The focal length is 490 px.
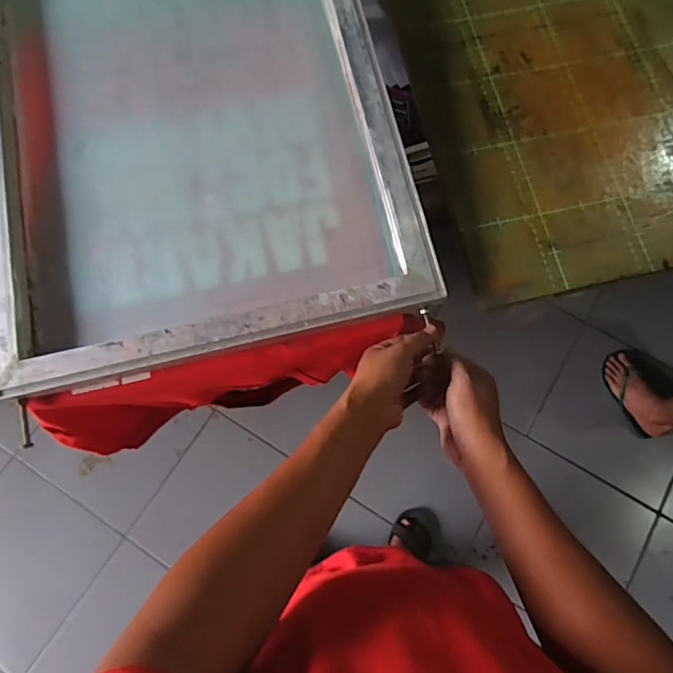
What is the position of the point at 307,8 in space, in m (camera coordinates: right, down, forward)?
(-0.034, -0.414, 0.631)

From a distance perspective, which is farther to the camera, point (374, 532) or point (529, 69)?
point (374, 532)

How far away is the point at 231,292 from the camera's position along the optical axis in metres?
0.559

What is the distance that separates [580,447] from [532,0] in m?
1.136

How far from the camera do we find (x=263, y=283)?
562mm

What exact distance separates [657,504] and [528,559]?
117.6cm

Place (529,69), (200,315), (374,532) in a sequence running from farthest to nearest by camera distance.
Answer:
(374,532), (529,69), (200,315)

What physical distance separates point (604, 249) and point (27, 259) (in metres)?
0.642

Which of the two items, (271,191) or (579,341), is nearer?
(271,191)

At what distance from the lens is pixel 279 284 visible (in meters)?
0.560

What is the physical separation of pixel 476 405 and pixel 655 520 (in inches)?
45.57

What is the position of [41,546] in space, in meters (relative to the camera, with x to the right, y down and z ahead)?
(-0.795, 0.574, 1.423)

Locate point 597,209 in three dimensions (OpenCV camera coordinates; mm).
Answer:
(310, -151, 559)

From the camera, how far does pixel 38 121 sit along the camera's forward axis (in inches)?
24.51

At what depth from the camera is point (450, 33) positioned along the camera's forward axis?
64.2cm

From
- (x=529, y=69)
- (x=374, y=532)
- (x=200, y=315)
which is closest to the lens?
(x=200, y=315)

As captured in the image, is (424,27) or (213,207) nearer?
(213,207)

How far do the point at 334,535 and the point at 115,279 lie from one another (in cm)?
94.0

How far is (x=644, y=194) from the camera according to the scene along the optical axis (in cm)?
55.6

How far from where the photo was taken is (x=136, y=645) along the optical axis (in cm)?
28.0

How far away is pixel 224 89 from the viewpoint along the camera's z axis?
62.0cm

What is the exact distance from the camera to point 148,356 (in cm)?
51.8

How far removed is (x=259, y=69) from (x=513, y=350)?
1060 millimetres
